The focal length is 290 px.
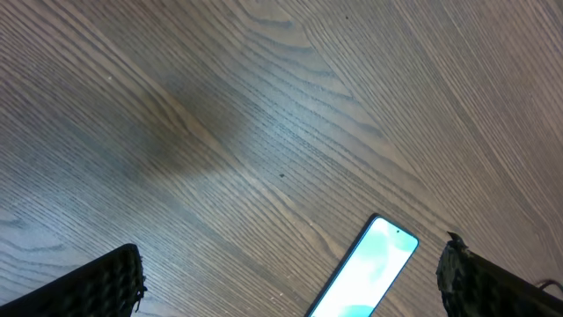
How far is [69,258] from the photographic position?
25.6 cm

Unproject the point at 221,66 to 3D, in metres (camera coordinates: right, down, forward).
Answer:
(-0.054, -0.082, 0.252)

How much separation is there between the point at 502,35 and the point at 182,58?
13.67 inches

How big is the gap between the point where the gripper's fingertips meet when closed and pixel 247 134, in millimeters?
188

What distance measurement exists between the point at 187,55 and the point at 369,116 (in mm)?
187

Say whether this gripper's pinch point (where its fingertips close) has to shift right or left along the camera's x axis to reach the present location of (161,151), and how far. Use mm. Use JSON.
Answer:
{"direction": "left", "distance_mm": 107}

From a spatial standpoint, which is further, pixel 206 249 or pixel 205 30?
pixel 206 249

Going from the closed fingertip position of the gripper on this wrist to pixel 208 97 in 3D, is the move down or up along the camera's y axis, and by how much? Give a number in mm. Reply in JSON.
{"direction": "up", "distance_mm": 89}

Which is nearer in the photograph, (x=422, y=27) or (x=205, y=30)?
(x=205, y=30)

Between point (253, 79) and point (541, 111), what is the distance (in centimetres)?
36.8

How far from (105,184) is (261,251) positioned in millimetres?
162

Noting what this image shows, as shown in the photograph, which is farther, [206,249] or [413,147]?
[413,147]

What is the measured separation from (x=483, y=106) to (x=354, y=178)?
0.181m

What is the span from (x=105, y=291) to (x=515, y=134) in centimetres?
44.7

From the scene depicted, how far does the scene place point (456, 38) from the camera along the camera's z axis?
306 millimetres

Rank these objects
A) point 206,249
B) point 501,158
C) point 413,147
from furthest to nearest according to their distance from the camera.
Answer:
point 501,158, point 413,147, point 206,249

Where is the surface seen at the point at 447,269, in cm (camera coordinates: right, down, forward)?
(4.9, 3.2, 8.4)

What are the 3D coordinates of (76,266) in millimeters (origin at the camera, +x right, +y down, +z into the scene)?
(-188, 98, 259)

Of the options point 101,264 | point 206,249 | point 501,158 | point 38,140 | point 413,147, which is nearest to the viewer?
point 101,264

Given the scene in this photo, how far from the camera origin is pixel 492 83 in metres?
0.331

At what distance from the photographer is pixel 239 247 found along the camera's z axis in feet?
0.968

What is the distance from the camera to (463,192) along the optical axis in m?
0.356

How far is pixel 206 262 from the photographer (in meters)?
0.290

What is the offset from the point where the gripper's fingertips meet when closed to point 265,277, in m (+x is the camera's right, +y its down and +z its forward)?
(-0.018, 0.095, 0.215)

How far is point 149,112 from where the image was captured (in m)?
0.246

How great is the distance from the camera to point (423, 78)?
12.06 inches

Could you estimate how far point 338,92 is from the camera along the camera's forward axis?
285 mm
